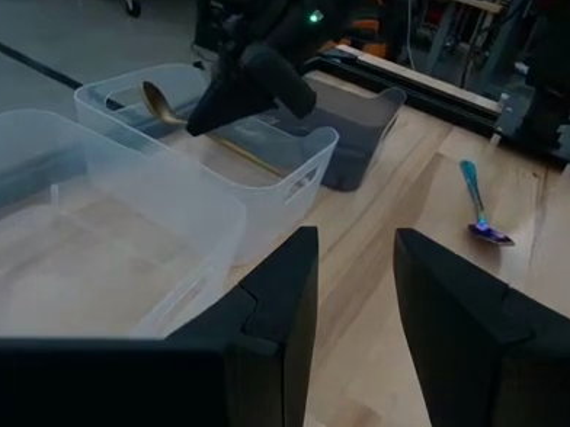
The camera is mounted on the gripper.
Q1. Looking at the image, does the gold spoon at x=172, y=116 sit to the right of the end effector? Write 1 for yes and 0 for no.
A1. 0

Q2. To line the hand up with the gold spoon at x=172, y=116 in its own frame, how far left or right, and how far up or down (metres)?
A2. 0.157 metres left, 0.053 metres down

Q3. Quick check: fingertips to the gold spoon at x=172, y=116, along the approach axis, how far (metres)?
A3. Around 0.362 metres

